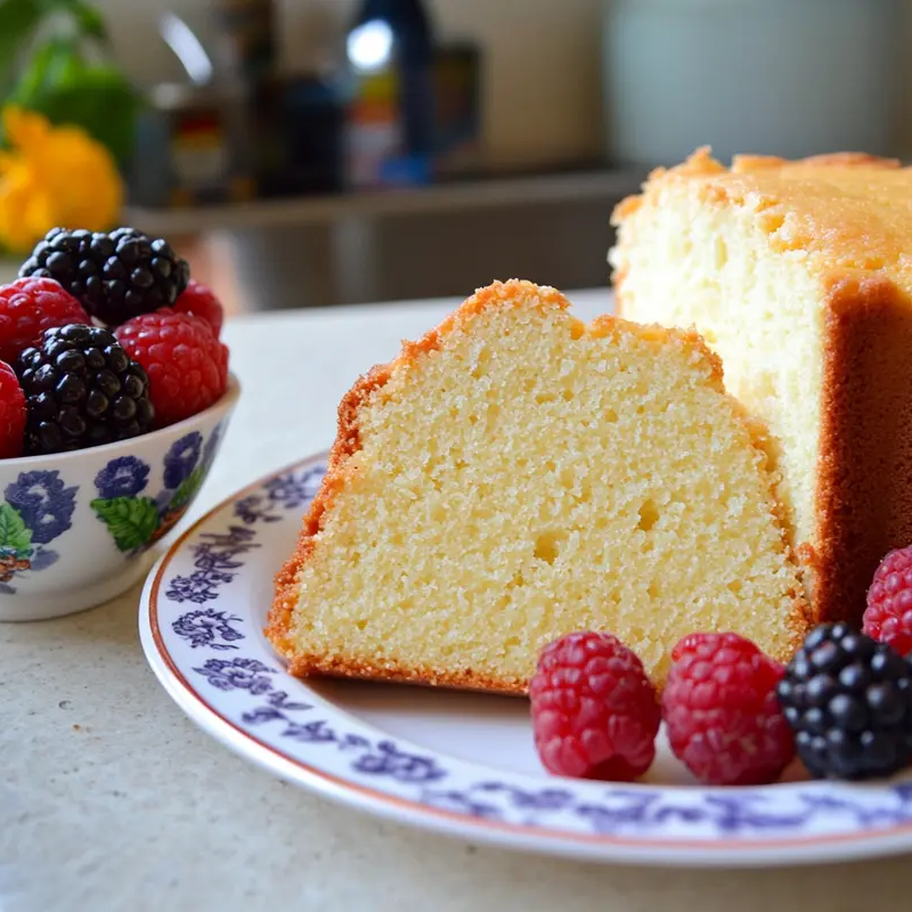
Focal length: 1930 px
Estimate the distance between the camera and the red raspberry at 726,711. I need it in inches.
11.6
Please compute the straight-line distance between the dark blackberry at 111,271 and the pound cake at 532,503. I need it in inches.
3.8
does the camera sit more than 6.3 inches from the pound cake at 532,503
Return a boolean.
true
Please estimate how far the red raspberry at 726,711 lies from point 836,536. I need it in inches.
2.3
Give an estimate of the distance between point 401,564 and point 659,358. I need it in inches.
2.3
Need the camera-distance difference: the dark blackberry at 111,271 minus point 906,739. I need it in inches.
3.3
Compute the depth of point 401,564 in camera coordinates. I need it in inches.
13.2
